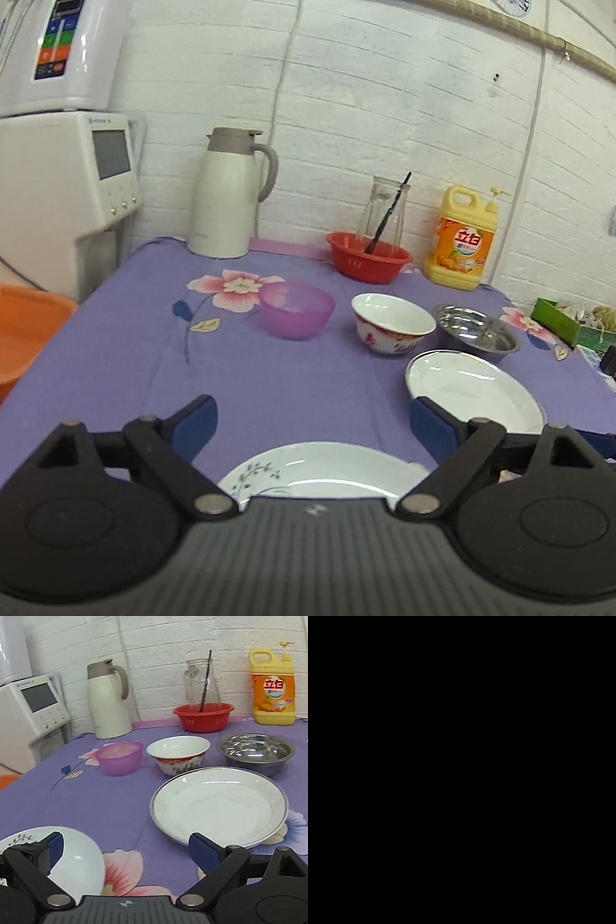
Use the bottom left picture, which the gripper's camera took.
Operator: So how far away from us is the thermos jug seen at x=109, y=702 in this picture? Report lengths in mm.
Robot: 689 mm
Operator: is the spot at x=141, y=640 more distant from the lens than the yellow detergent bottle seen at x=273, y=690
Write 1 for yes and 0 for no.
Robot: 1
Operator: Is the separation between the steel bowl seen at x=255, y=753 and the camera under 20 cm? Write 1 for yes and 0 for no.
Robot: 0
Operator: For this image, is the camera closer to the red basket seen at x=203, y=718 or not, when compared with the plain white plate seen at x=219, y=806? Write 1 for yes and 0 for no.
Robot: 0
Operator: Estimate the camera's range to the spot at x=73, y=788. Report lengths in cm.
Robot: 42.2 cm
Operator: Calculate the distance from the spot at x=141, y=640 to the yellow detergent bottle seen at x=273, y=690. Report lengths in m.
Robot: 0.467 m
